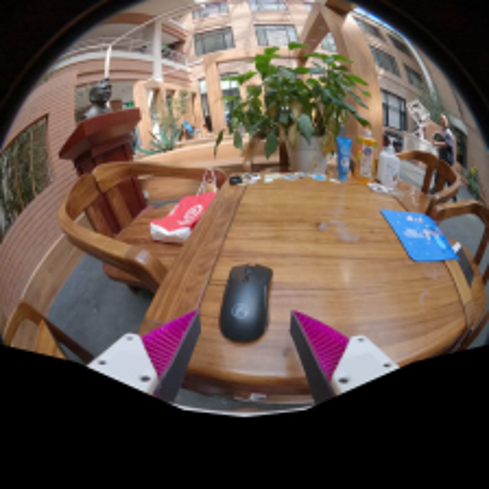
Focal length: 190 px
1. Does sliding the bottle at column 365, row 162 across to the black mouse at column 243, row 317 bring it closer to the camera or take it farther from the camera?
closer
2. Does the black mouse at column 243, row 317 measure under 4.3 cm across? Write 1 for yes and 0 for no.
0
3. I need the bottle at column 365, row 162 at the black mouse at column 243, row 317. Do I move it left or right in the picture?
left
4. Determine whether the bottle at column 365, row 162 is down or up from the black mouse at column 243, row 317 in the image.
up
